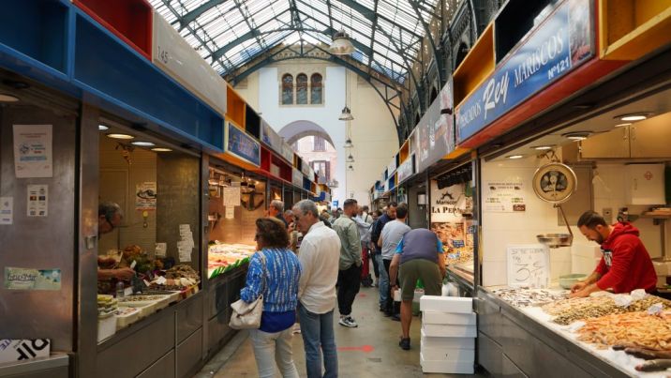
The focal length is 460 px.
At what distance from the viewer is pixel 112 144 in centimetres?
541

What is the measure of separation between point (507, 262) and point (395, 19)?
566 inches

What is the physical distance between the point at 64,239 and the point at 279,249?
1412mm

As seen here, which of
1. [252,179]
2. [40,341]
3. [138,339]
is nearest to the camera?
[40,341]

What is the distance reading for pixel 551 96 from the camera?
264 centimetres

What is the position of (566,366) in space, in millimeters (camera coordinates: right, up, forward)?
(1460, -1120, 2936)

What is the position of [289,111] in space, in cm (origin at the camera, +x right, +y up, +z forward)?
(-271, 454, 2708)

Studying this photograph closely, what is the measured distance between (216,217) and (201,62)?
177 inches

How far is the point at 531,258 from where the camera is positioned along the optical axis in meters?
4.94

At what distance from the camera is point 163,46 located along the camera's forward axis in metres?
3.44

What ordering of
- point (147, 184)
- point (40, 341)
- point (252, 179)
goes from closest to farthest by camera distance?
1. point (40, 341)
2. point (147, 184)
3. point (252, 179)

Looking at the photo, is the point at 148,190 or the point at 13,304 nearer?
the point at 13,304

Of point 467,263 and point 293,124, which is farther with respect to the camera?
point 293,124

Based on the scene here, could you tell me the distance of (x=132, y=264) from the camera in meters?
4.59

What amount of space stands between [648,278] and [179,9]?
17.8m

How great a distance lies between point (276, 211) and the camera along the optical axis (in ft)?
23.3

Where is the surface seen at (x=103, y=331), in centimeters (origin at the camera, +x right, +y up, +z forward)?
(-150, -92, 300)

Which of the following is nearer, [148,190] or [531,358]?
[531,358]

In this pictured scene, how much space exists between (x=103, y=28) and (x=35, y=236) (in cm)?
126

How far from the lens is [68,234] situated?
2.69 metres

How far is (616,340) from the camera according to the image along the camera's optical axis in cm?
273

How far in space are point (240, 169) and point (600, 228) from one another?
4947 millimetres

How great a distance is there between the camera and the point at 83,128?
9.07 ft
